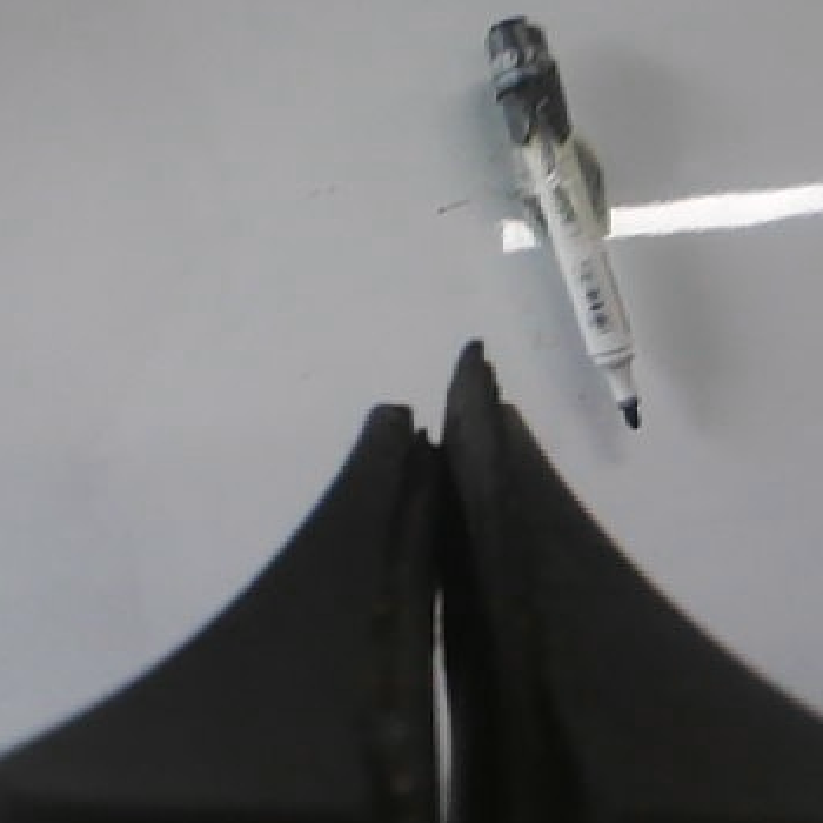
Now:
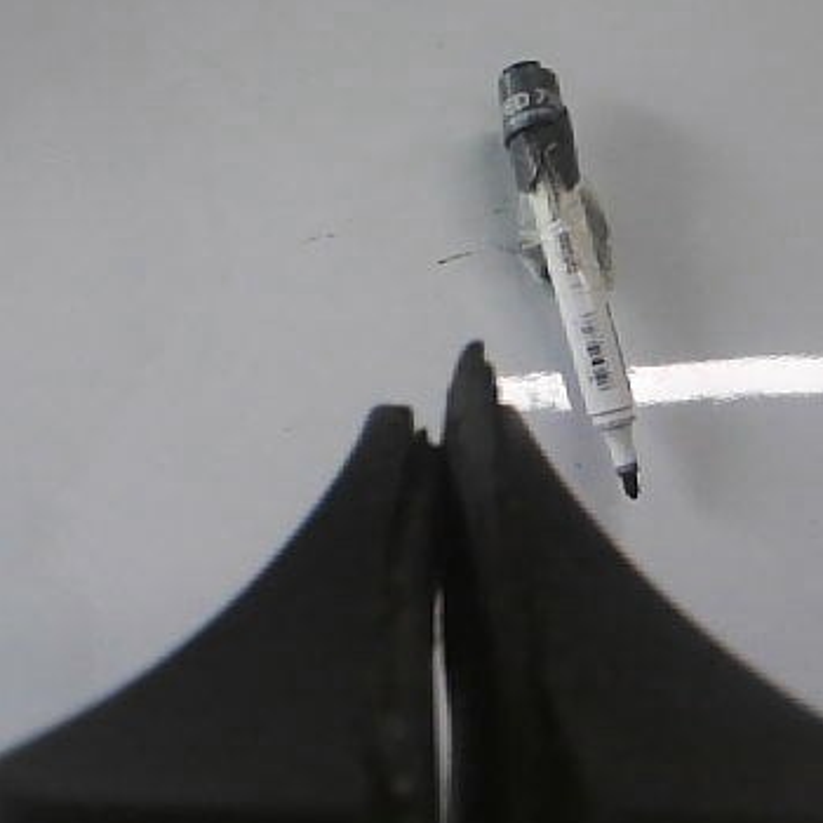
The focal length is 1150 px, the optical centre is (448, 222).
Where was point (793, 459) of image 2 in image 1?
[787, 381]
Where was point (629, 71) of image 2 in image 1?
[615, 8]
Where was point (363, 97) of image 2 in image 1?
[353, 52]
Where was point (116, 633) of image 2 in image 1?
[164, 579]
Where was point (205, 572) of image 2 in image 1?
[241, 519]
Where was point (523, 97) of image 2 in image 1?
[511, 55]
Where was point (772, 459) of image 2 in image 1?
[767, 382]
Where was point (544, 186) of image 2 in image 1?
[537, 141]
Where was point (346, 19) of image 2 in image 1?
out of view
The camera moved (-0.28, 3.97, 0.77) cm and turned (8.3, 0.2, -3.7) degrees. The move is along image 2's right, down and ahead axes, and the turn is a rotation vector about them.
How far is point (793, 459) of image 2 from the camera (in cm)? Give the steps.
Same point in image 1: (787, 381)
Lens distortion: small
With the camera's turn undone = (787, 381) rotated by (-8.3, -0.2, 3.7) degrees = (777, 578)
Shift in y = 578 − 459 = 119 px
Pixels from centre = 578 − 222 = 356 px
Depth = (focal length × move down − pixels from centre × move ahead) ÷ shift = (1150 × 3.97 − 356 × 0.77) ÷ 119 = (4565.5 − 274.12) ÷ 119 = 4291.38 ÷ 119 = 36.1 cm
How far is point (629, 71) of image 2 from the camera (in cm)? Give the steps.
Same point in image 1: (615, 8)
Lens distortion: small
With the camera's turn undone = (615, 8) rotated by (-8.3, -0.2, 3.7) degrees = (616, 188)
Shift in y = 188 − 71 = 117 px
Pixels from centre = 188 − 222 = -34 px
Depth = (focal length × move down − pixels from centre × move ahead) ÷ shift = (1150 × 3.97 − (-34) × 0.77) ÷ 117 = (4565.5 − (-26.18)) ÷ 117 = 4591.68 ÷ 117 = 39.2 cm
